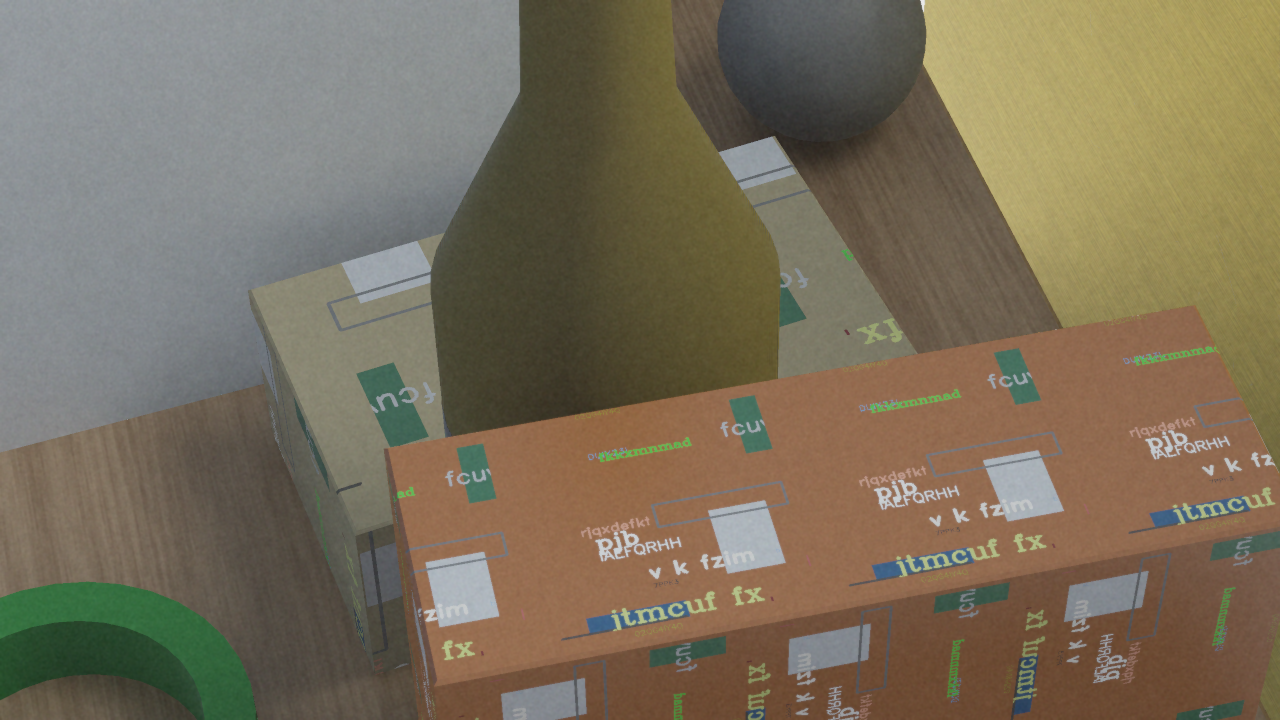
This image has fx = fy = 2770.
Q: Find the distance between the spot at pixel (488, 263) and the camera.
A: approx. 57.5 cm
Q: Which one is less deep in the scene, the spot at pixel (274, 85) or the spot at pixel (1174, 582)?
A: the spot at pixel (1174, 582)
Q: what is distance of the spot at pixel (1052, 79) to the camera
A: approx. 142.5 cm
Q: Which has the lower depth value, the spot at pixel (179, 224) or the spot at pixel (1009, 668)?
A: the spot at pixel (1009, 668)
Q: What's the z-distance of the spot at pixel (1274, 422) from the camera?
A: approx. 123.5 cm
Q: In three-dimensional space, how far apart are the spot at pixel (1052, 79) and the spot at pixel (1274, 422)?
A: approx. 26.6 cm
